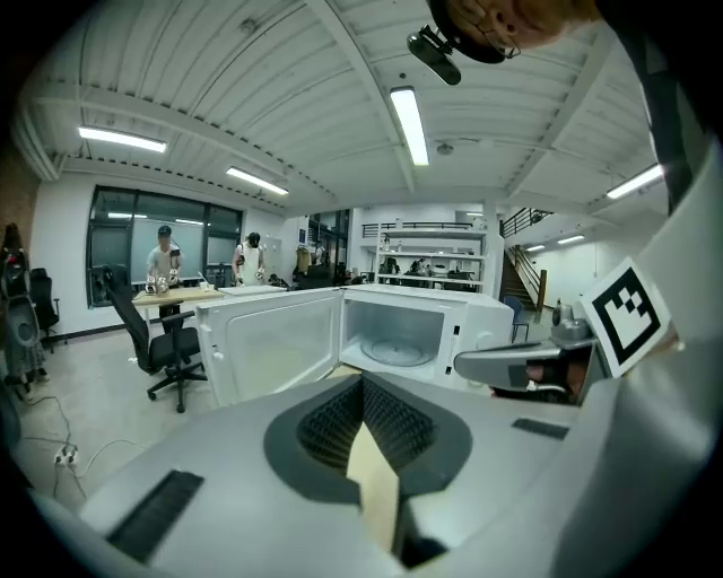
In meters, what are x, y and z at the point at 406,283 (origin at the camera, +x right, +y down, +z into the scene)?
(0.916, -0.125, 3.322)

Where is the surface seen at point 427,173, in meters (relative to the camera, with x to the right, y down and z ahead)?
(1.167, -2.029, 2.498)

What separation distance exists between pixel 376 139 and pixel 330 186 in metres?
1.705

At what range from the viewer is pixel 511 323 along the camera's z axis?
9.67 inches

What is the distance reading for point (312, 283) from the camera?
2.067m

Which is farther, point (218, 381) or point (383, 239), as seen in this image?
point (383, 239)

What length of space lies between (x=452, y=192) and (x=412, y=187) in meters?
0.786

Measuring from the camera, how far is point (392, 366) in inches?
16.65

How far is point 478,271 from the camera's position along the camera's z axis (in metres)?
2.829

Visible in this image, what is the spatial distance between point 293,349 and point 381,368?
0.232 metres

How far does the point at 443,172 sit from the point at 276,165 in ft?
9.188

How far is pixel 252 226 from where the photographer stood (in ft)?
11.756

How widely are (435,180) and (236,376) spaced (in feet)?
11.932

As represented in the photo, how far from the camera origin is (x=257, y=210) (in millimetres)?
3621

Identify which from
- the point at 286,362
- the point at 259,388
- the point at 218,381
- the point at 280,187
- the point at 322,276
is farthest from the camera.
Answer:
the point at 280,187

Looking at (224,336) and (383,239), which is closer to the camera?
(224,336)

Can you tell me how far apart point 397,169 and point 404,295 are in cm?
305.3

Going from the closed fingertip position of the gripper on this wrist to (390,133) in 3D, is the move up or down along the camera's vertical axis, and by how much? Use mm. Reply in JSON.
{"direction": "up", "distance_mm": 1869}

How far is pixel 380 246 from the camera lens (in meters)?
3.078

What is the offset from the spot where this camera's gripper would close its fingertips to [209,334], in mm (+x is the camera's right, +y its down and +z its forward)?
(-215, 8, 76)

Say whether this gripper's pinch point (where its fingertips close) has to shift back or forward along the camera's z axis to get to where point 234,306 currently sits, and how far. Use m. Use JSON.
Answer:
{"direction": "forward", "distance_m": 0.114}

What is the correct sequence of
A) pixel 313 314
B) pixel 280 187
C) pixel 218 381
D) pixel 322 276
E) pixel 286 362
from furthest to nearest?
pixel 280 187
pixel 322 276
pixel 313 314
pixel 286 362
pixel 218 381

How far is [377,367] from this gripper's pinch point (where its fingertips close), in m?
0.363

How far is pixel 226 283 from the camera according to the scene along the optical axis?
11.244 ft

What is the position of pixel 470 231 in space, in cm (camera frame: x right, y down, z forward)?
(176.8, -93.5, 237.7)

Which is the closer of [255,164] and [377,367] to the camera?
[377,367]

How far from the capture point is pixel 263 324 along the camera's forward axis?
0.279 m
